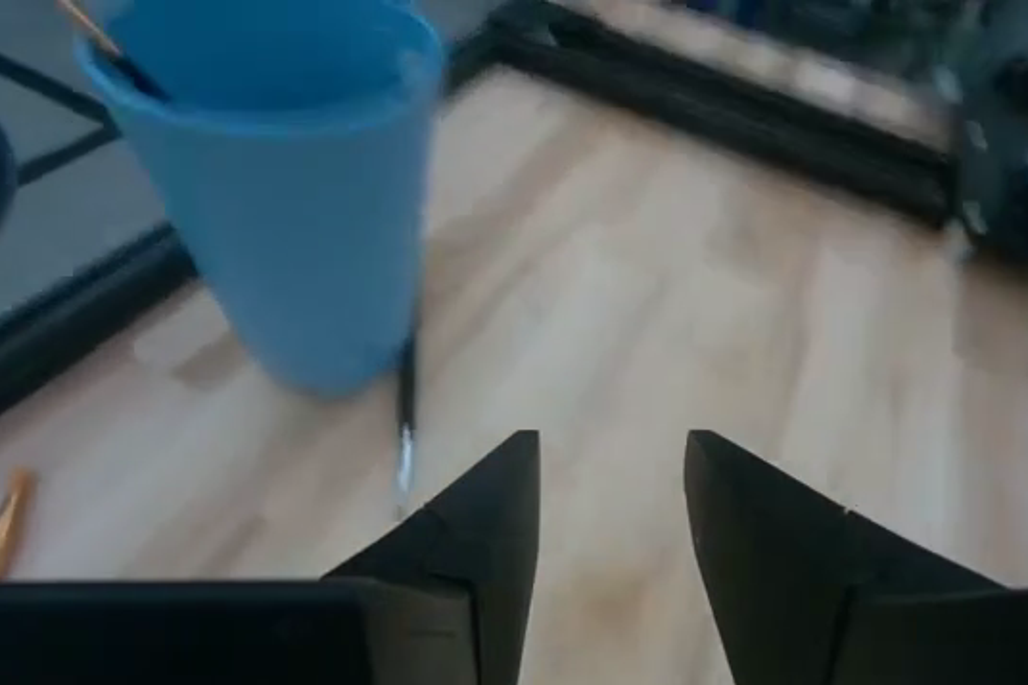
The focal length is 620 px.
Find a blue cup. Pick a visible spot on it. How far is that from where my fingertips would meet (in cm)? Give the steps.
Where the fingertips would meet: pixel (625, 460), depth: about 11.0 cm
Blue cup: pixel (284, 144), depth: about 13.7 cm
Ahead = object depth - fingertip depth = 13.7 - 11.0 = 2.7 cm
Right of the fingertips: about -7.3 cm
Down from the fingertips: about -6.5 cm
Total distance = sqrt(ahead^2 + right^2 + down^2) = sqrt(2.7^2 + (-7.3)^2 + (-6.5)^2) = 10.1 cm
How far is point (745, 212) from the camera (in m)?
0.35
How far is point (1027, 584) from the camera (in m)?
0.23
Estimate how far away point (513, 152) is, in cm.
35.7
